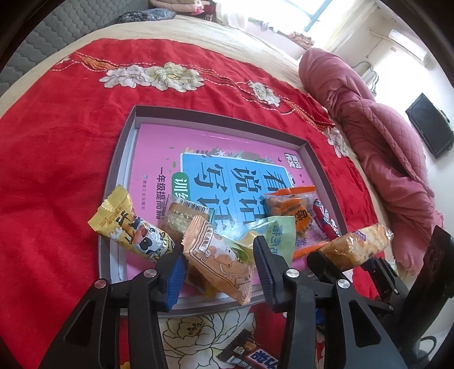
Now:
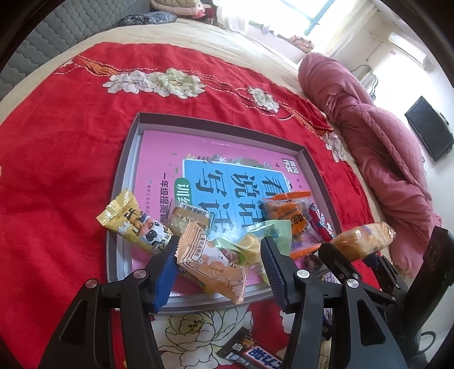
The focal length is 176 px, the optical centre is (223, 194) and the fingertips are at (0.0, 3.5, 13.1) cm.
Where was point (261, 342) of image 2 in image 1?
[264, 345]
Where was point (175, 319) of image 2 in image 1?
[173, 322]
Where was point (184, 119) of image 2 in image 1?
[182, 112]
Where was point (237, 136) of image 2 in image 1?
[237, 129]
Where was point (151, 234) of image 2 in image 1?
[146, 242]
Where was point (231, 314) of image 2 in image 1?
[232, 317]
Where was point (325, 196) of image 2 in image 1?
[328, 192]
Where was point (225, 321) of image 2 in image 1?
[226, 324]
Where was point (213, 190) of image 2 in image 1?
[213, 185]
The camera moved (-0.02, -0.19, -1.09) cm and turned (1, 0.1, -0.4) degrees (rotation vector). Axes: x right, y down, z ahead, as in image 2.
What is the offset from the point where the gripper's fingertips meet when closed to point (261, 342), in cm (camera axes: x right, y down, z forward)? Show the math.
In image 1: (264, 345)
Lens distortion: too large to triangulate
Depth ≈ 13.9 cm
Right of the camera ≈ 4.2 cm
Down from the camera ≈ 16.4 cm
Offset = (right, down, depth) - fingertips = (4.2, 16.4, 13.9) - (0.0, 3.5, 13.1) = (4.2, 12.9, 0.8) cm
If I closed now, would that point be between the fingertips? no
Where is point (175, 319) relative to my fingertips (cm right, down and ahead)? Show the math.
In image 1: (173, 322)
Lens distortion: too large to triangulate
Depth ≈ 12.5 cm
Right of the camera ≈ -4.3 cm
Down from the camera ≈ 11.3 cm
Offset = (right, down, depth) - fingertips = (-4.3, 11.3, 12.5) - (0.0, 3.5, 13.1) = (-4.3, 7.8, -0.6) cm
If I closed now, would that point be between the fingertips? no
